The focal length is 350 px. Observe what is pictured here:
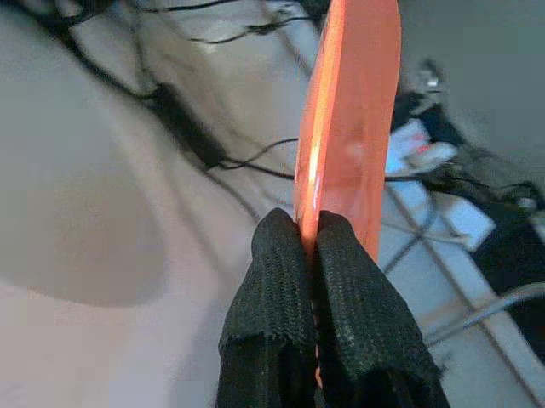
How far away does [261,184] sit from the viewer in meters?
0.531

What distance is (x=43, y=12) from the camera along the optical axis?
311mm

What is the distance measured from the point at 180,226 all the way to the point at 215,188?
144 millimetres

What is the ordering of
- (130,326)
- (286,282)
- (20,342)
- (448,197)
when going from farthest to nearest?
1. (448,197)
2. (130,326)
3. (20,342)
4. (286,282)

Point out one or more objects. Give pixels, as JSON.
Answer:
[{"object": "plate", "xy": [354, 128]}]

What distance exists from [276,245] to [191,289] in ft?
0.716

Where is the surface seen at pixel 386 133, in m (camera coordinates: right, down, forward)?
(0.066, -0.044, 0.203)

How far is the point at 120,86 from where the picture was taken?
379 millimetres

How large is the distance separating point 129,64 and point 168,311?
13.82 inches

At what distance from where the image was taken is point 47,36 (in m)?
0.317

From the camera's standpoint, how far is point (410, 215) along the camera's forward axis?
50.8cm

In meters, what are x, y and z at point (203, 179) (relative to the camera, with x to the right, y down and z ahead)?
(-0.091, -0.036, 0.445)

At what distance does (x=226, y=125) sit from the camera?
503 millimetres

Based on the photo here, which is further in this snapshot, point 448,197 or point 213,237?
point 448,197

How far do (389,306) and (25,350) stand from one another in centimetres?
14.9

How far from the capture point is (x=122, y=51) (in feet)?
1.463

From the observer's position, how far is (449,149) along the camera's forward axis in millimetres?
500

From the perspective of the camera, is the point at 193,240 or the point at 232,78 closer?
the point at 193,240
